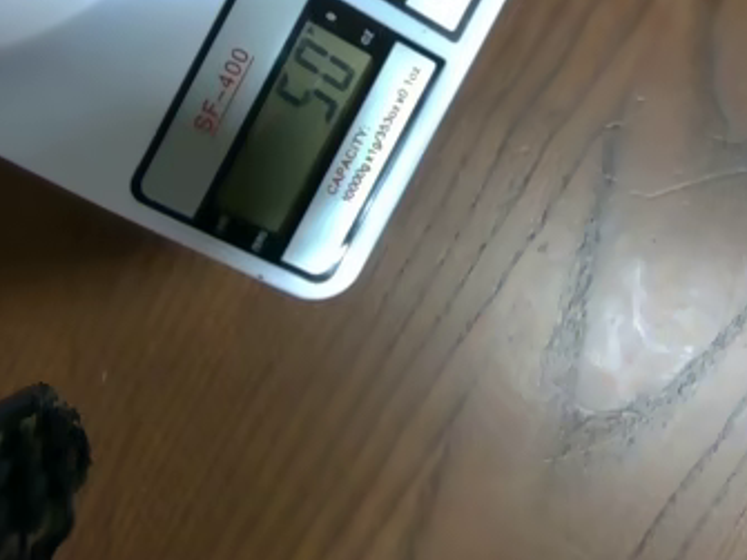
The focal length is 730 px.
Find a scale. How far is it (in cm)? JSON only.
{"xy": [228, 103], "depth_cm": 18.0}
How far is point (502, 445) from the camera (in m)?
0.218
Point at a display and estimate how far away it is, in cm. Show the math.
Position in the image: (317, 88)
Edges: (247, 219), (342, 39)
Size in the image = sqrt((342 - 247)**2 + (219 - 39)**2) = 204 px
Actual size ~ 5.2 cm
Depth = focal length * actual size / size in the image = 730 * 5.2 / 204 = 18.6 cm
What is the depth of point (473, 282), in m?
0.214
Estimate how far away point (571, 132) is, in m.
0.214
